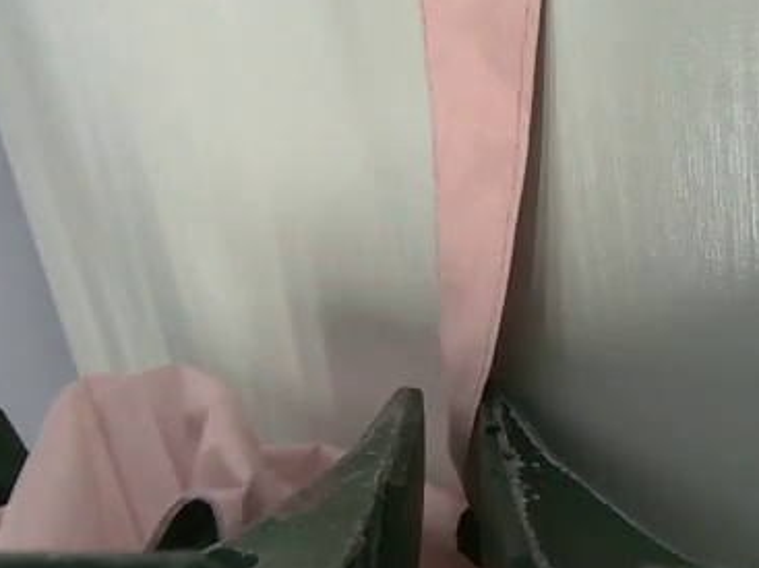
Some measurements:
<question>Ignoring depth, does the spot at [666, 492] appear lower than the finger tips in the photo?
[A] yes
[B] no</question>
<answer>[A]</answer>
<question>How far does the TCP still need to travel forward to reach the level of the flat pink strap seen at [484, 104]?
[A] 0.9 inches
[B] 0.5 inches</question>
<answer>[A]</answer>
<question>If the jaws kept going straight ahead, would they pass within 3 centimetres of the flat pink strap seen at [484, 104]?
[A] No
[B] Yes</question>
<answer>[A]</answer>
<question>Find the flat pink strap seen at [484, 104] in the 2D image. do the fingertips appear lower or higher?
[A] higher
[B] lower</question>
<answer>[B]</answer>
